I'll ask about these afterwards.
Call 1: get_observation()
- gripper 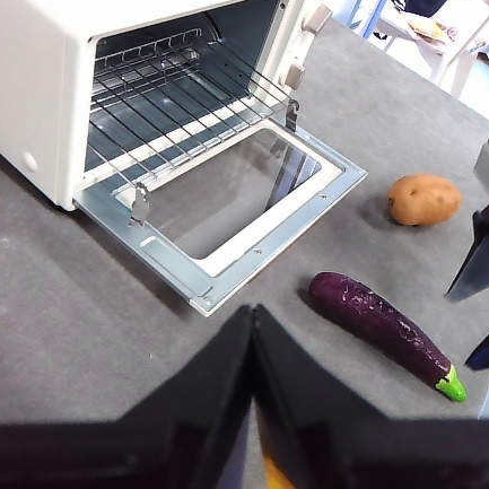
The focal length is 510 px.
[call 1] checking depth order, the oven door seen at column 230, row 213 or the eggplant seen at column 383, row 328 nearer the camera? the eggplant
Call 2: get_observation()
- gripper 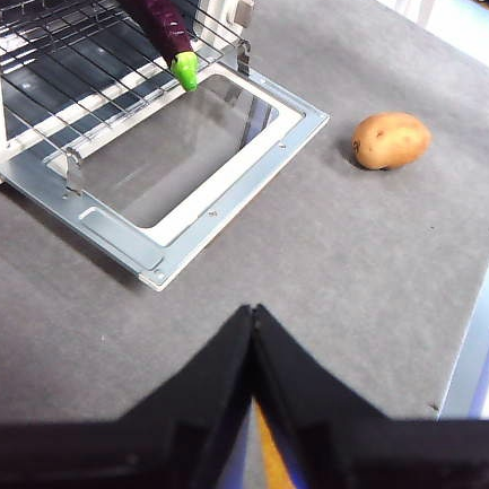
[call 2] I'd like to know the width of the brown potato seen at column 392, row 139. 6 centimetres
